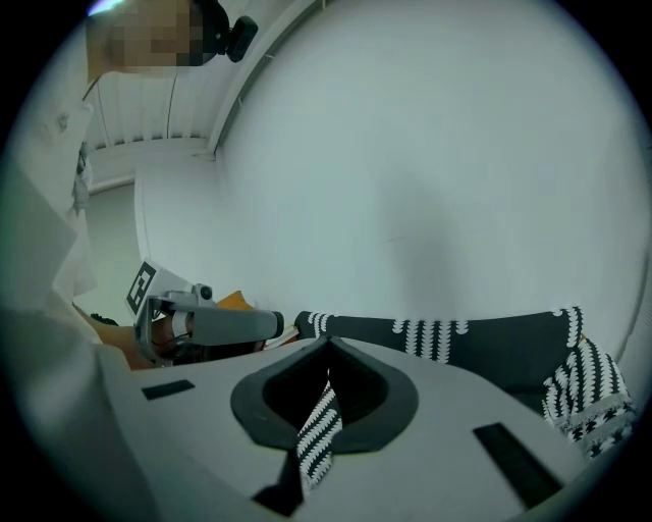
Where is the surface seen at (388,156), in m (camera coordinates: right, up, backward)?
(0.239, 0.413, -0.520)

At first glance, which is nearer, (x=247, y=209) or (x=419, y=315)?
(x=419, y=315)

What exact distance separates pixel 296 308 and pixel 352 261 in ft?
2.09

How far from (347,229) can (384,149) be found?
15.09 inches

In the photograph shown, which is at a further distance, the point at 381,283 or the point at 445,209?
the point at 381,283

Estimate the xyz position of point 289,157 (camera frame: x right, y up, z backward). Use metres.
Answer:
(-0.237, 0.637, -0.834)

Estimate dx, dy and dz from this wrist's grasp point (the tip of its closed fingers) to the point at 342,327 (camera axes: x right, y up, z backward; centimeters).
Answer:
(9.0, -33.2, -73.4)

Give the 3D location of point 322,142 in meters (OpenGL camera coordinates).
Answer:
(-0.030, 0.611, -0.680)

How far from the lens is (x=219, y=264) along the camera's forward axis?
1424 mm

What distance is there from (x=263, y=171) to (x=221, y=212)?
2.876 ft

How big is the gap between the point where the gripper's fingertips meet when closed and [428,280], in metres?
0.59

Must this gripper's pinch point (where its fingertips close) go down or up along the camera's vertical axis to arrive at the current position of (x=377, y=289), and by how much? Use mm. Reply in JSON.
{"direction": "down", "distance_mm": 78}

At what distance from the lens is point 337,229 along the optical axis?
75.2 cm

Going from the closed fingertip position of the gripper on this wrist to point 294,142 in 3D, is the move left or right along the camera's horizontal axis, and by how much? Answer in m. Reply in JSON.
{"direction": "left", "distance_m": 0.194}

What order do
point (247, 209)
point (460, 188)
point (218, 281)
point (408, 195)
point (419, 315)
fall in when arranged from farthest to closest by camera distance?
point (218, 281)
point (247, 209)
point (419, 315)
point (408, 195)
point (460, 188)

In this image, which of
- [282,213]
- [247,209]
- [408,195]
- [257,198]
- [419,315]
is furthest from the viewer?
[247,209]

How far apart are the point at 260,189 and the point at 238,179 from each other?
1.434 feet

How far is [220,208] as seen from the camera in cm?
149.5

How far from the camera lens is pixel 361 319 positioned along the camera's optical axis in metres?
0.78

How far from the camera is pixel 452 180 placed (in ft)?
1.33

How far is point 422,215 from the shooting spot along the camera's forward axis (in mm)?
507

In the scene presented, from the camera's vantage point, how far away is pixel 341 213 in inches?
28.18

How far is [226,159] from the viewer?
1368 millimetres

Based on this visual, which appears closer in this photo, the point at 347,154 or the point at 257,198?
the point at 347,154

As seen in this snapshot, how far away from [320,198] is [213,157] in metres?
1.86

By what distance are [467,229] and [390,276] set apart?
34.8 cm

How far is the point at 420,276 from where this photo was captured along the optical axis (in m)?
0.56
